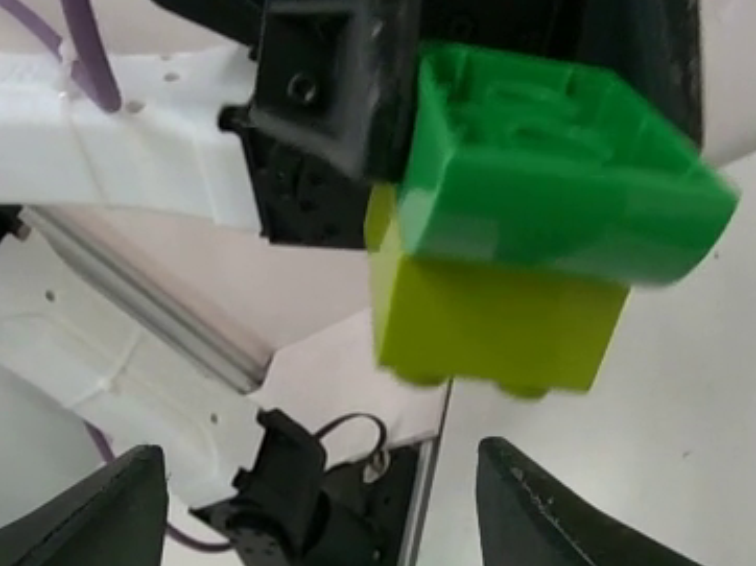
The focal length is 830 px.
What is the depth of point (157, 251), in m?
0.838
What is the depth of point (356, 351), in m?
0.799
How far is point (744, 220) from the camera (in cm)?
54.5
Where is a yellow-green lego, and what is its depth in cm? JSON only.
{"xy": [529, 333], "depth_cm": 11.1}
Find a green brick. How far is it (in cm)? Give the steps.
Pixel: (544, 168)
Edges: (414, 147), (735, 189)
Span in pixels = √((735 - 414)² + (189 - 147)²) = 324 px
Real span ≈ 3.6 cm
Depth = focal length × real span / span in pixels = 830 × 3.6 / 324 = 9.2 cm
